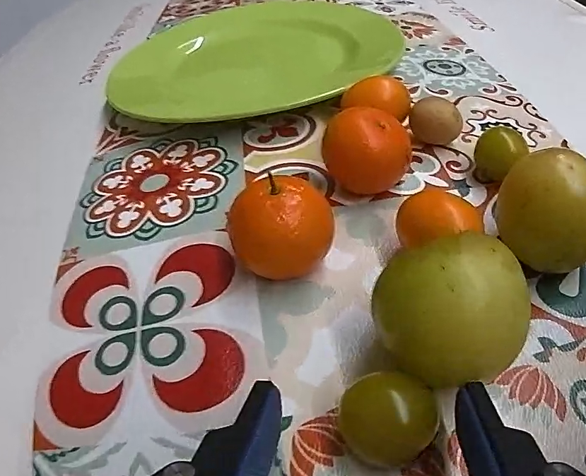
Estimate the camera's range to pixel [256, 339]. [mm] No need to be exact.

155 mm

depth check: pixel [520, 112] vs pixel [143, 254], which is farther

pixel [520, 112]

Straight-line distance, pixel [279, 165] to pixel [15, 377] in mm? No need to be exact.

163 mm

Of pixel [167, 456] and pixel [15, 377], which one is farther from the camera?

pixel [15, 377]

Which one is more distant from the lens: pixel [279, 165] or pixel [171, 256]?

pixel [279, 165]

